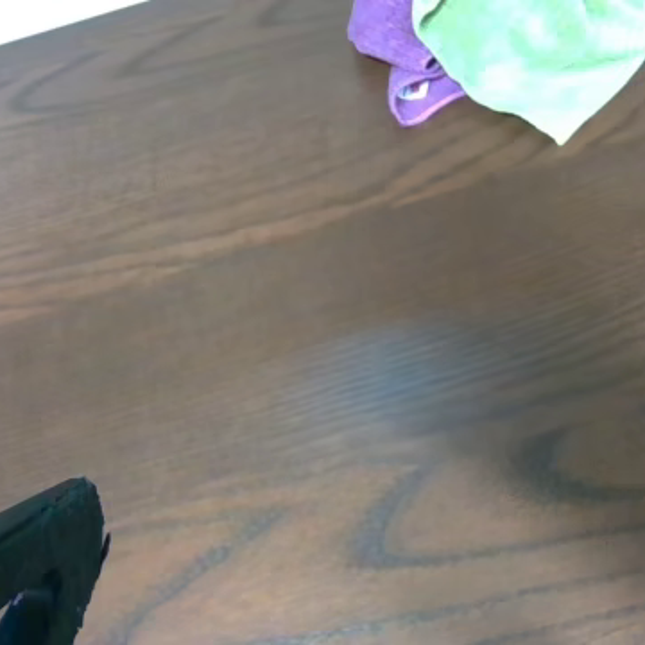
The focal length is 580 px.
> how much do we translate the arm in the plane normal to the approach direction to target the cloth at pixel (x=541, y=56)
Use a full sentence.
The gripper is lined up with the cloth at pixel (x=541, y=56) once it moves 11.4cm right and 7.1cm up.
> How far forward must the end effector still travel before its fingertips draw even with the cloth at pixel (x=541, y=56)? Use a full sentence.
The forward distance from the fingertips along the gripper's axis to the cloth at pixel (x=541, y=56) is 38.9cm.
